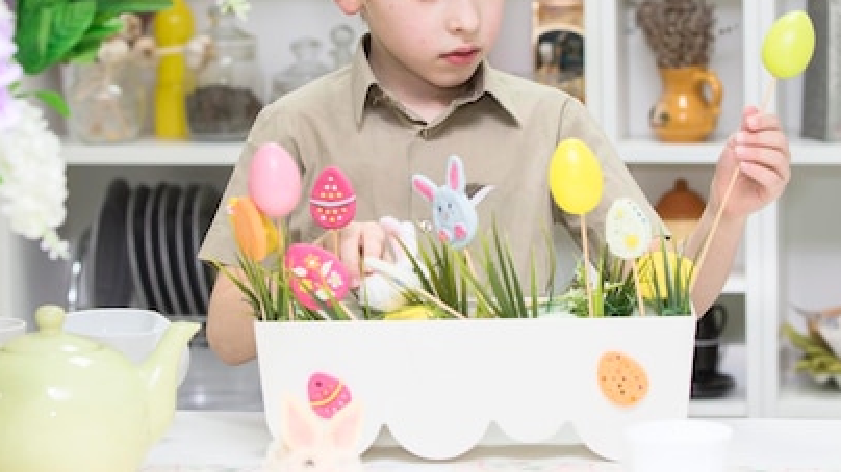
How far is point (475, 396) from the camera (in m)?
1.436
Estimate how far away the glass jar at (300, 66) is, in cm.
317.2
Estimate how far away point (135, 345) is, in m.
1.646
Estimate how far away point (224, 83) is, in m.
3.143
